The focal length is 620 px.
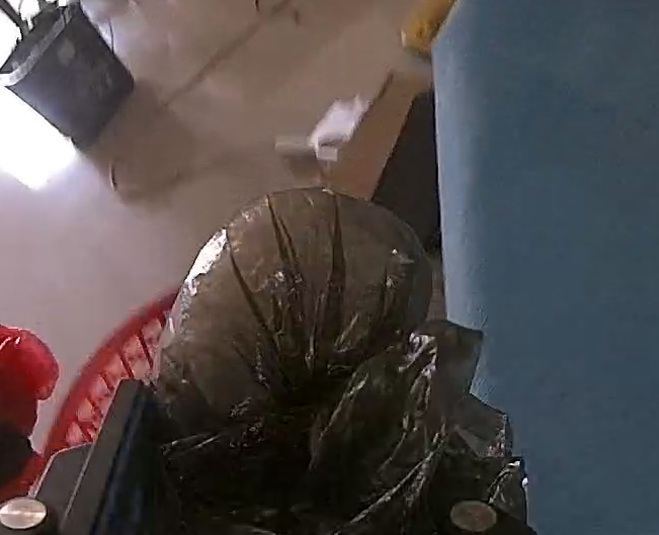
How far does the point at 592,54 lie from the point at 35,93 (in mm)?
1439

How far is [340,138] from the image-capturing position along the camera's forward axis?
2.923 ft

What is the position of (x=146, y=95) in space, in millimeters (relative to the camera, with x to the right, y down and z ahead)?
(-483, -460, 1570)

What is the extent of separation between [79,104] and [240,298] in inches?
61.21

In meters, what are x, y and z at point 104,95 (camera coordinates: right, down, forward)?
(-0.585, -0.453, 1.520)

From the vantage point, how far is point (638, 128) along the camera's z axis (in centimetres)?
23.3

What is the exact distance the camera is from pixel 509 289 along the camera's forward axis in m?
0.227

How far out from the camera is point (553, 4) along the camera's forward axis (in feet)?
0.925

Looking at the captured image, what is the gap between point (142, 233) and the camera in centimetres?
129.5

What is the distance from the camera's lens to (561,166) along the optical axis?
9.50 inches

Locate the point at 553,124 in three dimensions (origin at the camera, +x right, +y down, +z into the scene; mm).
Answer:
(98, -59, 252)

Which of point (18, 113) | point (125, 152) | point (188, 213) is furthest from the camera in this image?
point (18, 113)

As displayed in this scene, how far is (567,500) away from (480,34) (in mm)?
221

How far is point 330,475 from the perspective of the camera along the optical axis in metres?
0.101

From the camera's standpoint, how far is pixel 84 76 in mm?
1446

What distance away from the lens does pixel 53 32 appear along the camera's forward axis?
1362 mm

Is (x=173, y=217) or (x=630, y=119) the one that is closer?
(x=630, y=119)

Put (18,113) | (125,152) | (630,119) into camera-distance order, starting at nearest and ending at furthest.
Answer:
(630,119), (125,152), (18,113)

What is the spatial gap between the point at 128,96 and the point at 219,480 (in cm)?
165.6

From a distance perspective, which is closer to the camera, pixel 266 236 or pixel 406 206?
pixel 266 236

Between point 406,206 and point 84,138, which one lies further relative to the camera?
point 84,138

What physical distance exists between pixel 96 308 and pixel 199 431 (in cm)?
122.9

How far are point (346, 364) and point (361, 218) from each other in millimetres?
31
